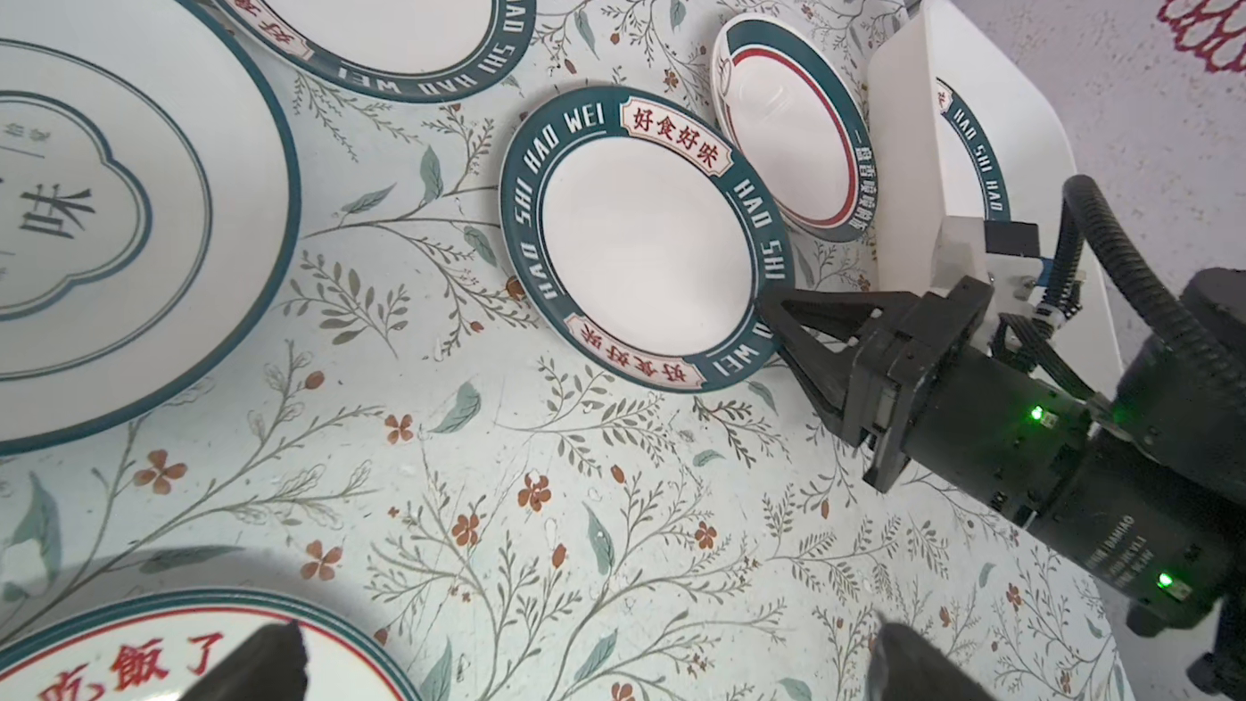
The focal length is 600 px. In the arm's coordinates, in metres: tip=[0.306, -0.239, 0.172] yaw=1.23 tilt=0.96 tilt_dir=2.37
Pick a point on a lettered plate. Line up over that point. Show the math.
Lettered plate: pixel (644, 227)
Spot straight below the gripper: (366, 600)
Offset right in the image ≈ 0.132 m
Offset up in the image ≈ 0.185 m
Image right, in the arm's axes = (cos(yaw), sin(yaw)) = (cos(1.23), sin(1.23)) = (0.334, 0.942)
Image up, in the arm's axes = (-sin(yaw), cos(yaw)) = (-0.942, 0.334)
Move = offset right * image right + offset up * image up = 0.132 * (0.334, 0.942) + 0.185 * (-0.942, 0.334) = (-0.130, 0.186) m
Goal = tip + move = (0.306, -0.239) + (-0.130, 0.186) = (0.176, -0.053) m
Distance to move = sqrt((-0.130)^2 + 0.186^2) = 0.227 m
Lined up before the move (within 0.02 m)? 0.227 >= 0.02, so no
